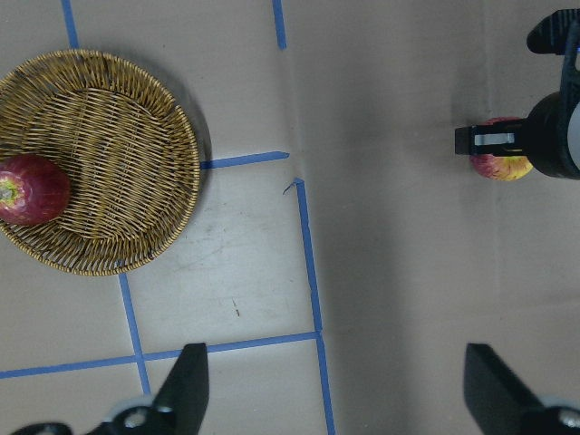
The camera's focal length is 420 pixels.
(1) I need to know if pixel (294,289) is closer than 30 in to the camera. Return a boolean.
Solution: true
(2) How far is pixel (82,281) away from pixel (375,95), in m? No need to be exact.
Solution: 0.43 m
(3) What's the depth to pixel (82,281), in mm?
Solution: 529 mm
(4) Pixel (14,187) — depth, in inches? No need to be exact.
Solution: 17 in
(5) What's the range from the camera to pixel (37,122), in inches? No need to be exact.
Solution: 19 in
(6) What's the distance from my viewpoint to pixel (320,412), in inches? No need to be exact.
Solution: 22 in
